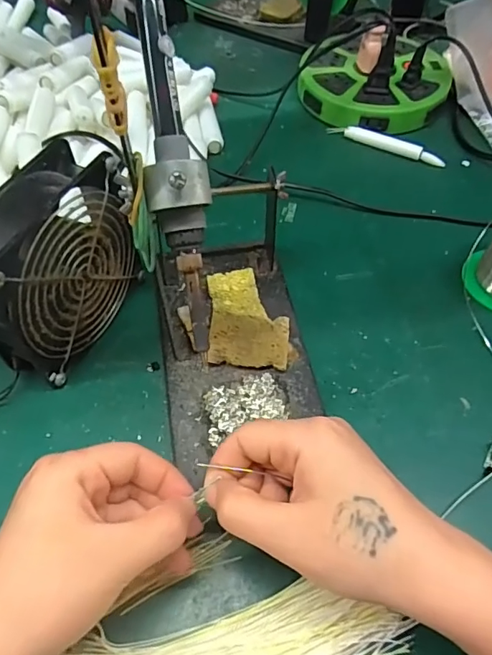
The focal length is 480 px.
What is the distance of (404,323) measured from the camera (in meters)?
0.366

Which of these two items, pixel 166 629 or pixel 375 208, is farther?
pixel 375 208

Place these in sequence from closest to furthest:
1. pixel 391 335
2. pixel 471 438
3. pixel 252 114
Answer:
1. pixel 471 438
2. pixel 391 335
3. pixel 252 114

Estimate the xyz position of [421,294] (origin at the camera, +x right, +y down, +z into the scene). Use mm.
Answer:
(139, -27, 382)

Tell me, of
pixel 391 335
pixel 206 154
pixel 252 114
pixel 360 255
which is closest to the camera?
pixel 391 335

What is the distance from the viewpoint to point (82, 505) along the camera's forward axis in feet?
0.695

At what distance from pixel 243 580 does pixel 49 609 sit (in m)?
0.114

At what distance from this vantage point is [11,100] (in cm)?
43.4

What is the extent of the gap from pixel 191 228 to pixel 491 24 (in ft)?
1.417

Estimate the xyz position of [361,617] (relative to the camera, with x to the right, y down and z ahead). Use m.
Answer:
(0.060, 0.152, 0.252)

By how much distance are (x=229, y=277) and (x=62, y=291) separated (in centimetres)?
12.4

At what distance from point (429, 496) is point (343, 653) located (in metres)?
0.101

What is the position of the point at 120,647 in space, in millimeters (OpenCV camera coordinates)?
(-64, 164, 246)

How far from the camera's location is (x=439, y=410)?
12.86 inches

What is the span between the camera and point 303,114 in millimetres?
504

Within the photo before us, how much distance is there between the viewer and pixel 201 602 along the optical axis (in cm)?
26.2

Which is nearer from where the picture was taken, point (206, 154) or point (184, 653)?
point (184, 653)

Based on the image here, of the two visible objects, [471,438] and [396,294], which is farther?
[396,294]

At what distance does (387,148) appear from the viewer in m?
0.475

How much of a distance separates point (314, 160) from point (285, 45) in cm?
20.0

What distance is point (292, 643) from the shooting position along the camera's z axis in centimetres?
24.5

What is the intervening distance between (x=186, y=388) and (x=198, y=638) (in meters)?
0.142

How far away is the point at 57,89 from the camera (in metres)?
0.456
